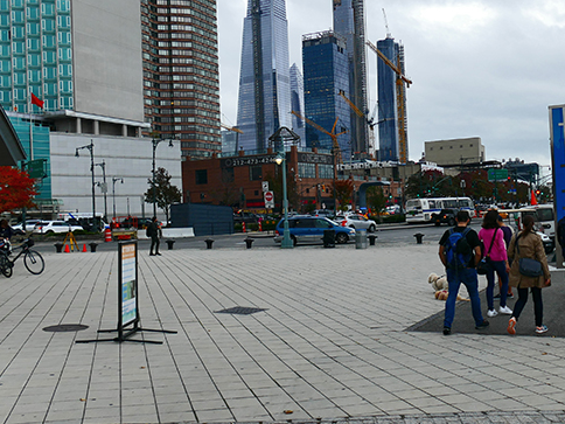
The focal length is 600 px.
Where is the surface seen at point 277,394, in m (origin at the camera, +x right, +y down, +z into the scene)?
(-0.05, 1.75, 5.78)

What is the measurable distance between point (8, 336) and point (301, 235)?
23.7 meters

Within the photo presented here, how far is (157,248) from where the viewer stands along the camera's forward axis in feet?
90.9

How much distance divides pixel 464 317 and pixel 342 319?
1997mm

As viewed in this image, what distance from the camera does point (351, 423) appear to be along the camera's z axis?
4864 millimetres

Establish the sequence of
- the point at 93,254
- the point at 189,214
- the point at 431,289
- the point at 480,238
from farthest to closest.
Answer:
the point at 189,214 → the point at 93,254 → the point at 431,289 → the point at 480,238

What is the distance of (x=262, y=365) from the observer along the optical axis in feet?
22.9

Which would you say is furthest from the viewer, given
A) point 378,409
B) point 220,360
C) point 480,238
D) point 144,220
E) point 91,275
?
point 144,220

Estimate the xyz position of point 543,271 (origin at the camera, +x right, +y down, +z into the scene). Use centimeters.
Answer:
(353, 81, 794)

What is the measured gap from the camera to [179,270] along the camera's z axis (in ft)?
65.2

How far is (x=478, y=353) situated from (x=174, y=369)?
3638 mm

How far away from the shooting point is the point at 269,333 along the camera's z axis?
891 centimetres

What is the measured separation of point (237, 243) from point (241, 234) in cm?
1660

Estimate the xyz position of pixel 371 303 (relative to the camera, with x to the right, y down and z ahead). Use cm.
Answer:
(175, 178, 1163)

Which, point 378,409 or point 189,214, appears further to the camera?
point 189,214

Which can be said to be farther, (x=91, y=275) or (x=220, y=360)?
(x=91, y=275)

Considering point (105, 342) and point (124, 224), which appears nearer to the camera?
point (105, 342)

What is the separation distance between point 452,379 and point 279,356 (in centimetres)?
219

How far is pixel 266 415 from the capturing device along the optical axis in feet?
16.9

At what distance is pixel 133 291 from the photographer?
878cm

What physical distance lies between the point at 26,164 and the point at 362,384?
177 feet

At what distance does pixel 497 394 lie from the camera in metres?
5.54

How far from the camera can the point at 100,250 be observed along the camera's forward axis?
114 feet
